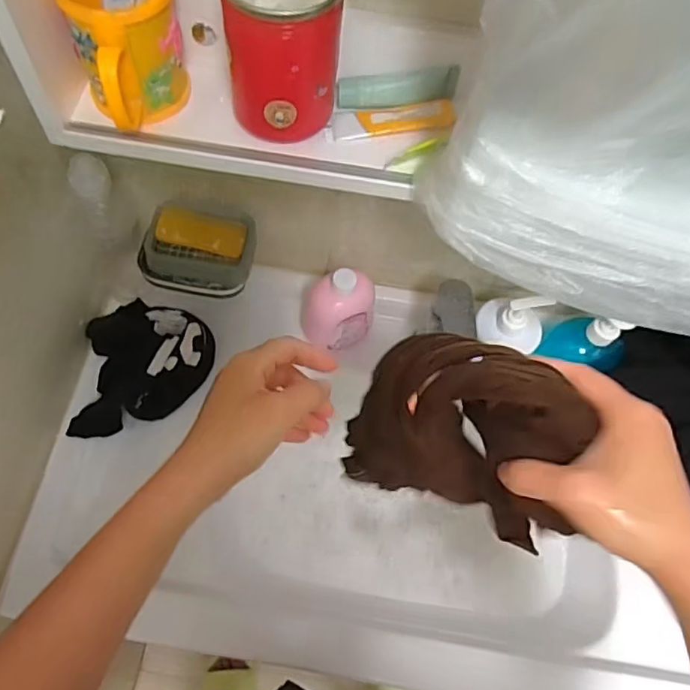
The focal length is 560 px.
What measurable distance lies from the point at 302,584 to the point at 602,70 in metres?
0.641

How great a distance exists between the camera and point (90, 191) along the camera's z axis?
1.891 feet

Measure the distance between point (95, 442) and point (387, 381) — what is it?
424 millimetres

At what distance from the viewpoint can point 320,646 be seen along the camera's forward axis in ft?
2.278

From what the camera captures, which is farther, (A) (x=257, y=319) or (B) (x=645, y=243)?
(A) (x=257, y=319)

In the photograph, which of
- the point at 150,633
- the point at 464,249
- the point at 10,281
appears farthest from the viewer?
the point at 150,633

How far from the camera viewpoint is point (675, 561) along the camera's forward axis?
0.305 meters

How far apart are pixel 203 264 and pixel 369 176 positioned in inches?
10.65

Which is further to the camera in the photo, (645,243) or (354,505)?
(354,505)

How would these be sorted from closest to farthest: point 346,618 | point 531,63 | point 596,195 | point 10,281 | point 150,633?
point 531,63, point 596,195, point 10,281, point 150,633, point 346,618

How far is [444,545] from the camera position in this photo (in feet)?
2.380

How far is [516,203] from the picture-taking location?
1.292 feet

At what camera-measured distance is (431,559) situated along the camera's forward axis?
723 millimetres

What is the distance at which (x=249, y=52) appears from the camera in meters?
0.408

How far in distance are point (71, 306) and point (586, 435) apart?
0.585 meters

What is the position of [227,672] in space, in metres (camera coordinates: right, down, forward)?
(-0.271, 0.752, 1.258)

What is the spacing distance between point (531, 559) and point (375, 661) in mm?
232

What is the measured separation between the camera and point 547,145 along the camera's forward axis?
1.168 ft

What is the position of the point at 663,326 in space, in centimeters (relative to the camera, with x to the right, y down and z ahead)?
(25.7, -1.5, 46.7)

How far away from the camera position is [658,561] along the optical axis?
309 millimetres

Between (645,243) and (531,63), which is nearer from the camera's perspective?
(531,63)

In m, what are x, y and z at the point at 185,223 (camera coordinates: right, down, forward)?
(-0.188, -0.142, 0.649)

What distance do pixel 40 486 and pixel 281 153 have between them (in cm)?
46.5
